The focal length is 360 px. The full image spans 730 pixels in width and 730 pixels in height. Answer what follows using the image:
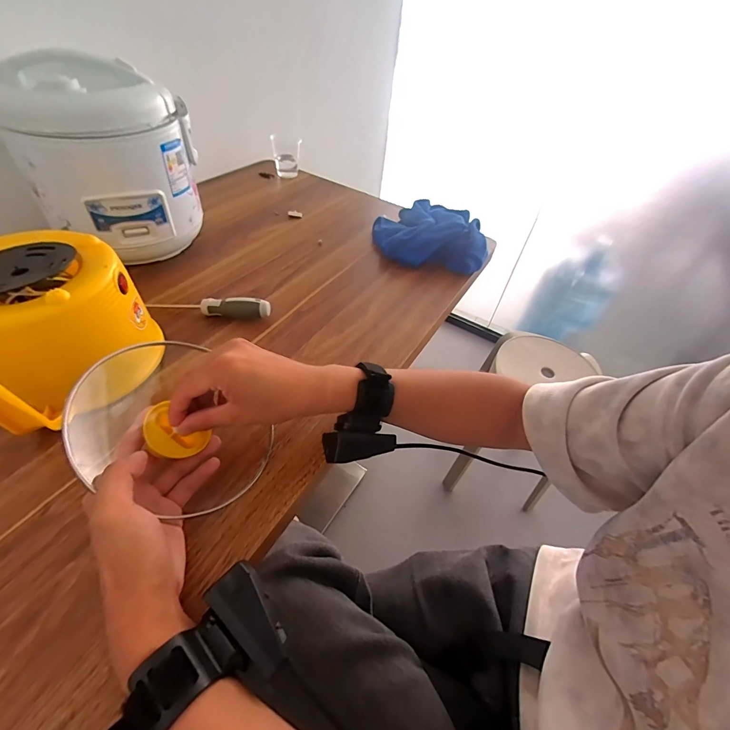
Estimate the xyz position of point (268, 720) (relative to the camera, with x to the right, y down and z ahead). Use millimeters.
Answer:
(-59, 217, 221)

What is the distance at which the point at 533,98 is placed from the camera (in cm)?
69.4

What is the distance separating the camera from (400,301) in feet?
1.801

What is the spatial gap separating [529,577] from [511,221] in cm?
112.1

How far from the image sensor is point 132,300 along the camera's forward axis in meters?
0.386

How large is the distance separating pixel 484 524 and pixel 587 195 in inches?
41.65

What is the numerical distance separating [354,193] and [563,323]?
1023 mm

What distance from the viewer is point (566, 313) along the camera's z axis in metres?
1.381

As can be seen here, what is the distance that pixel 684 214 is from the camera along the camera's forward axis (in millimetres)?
1107

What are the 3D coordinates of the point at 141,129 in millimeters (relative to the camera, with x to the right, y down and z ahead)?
(-282, -297, 455)

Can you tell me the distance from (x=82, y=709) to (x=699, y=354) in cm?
176.7

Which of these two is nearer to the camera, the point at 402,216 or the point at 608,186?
the point at 402,216

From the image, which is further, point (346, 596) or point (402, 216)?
point (402, 216)

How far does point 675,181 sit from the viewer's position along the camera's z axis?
98.8 cm

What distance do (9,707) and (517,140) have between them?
3.723 feet

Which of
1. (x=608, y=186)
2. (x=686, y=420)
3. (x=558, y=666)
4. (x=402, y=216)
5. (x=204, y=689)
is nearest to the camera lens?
(x=204, y=689)

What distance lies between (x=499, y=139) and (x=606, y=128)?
8.79 inches

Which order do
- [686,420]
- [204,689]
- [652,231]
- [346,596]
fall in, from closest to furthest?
[204,689], [686,420], [346,596], [652,231]

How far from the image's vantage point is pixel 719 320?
47.86 inches

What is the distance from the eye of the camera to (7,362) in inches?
12.22

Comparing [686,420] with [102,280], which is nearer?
[686,420]

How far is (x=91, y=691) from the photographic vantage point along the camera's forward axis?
0.784ft

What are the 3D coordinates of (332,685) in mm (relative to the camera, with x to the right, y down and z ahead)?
(-28, 276, 311)
